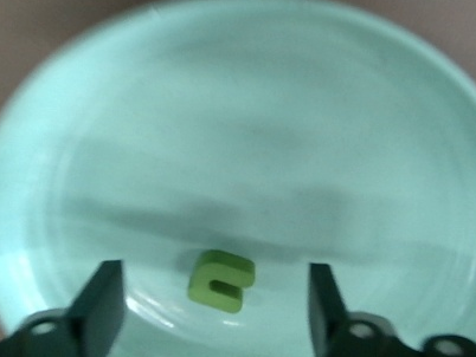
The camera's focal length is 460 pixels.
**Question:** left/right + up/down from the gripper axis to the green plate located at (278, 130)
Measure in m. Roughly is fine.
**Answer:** The gripper should go 0.02 m right and 0.05 m up.

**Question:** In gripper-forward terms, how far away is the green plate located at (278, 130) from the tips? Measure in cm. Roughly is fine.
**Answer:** 1 cm in the pointing direction.

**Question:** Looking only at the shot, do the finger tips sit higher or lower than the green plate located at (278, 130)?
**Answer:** The finger tips are lower in the shot.

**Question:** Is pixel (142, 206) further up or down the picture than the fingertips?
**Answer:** Pixel (142, 206) is further up in the picture.

